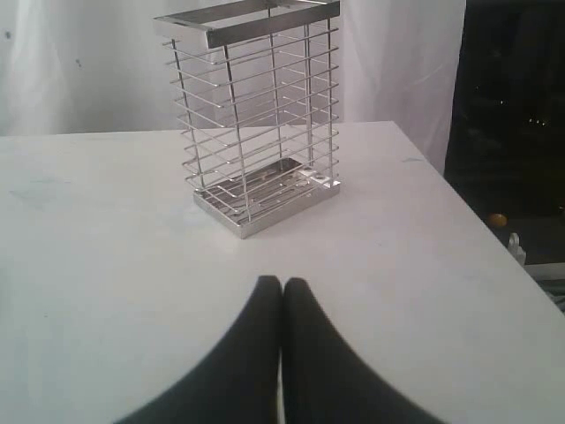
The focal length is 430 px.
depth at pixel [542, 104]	127.4 cm
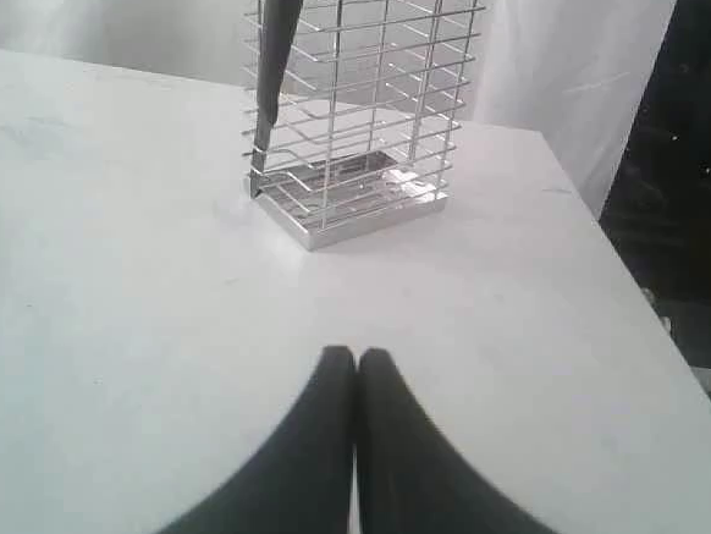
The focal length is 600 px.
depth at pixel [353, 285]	43.4 cm
